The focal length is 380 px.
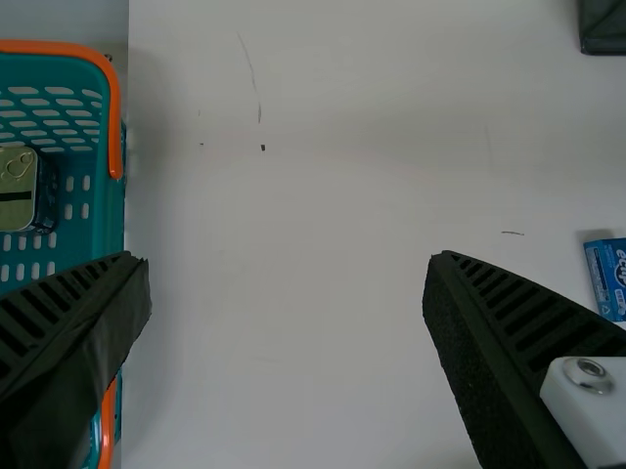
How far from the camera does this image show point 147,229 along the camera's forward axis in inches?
13.67

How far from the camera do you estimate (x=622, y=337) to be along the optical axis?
7.4cm

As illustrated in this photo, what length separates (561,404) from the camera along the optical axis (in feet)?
0.20

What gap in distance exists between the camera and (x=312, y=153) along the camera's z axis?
1.222 ft

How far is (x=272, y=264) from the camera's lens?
0.35 metres

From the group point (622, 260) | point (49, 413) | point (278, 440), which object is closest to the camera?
point (49, 413)

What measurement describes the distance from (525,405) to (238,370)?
11.76 inches

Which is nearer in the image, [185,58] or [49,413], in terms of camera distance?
[49,413]

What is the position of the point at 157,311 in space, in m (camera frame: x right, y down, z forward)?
(-0.136, 0.073, 0.334)

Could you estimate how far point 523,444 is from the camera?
0.06 meters

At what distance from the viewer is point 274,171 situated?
366 mm

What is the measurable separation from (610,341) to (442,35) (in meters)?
0.42

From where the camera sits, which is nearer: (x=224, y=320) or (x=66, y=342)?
(x=66, y=342)

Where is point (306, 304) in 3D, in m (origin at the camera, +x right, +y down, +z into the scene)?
(-0.006, 0.068, 0.345)

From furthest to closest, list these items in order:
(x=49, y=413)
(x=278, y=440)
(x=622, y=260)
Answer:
(x=622, y=260) → (x=278, y=440) → (x=49, y=413)

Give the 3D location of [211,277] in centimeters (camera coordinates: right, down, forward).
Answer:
(-9.1, 4.4, 34.3)

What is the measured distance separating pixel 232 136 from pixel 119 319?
0.981 ft

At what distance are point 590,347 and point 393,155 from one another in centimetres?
32.1

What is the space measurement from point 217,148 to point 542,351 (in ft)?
1.11

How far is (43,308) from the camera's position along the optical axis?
0.08 meters

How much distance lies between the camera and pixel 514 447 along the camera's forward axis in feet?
0.21

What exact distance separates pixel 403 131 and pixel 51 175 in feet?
1.38

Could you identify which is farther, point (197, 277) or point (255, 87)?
point (255, 87)
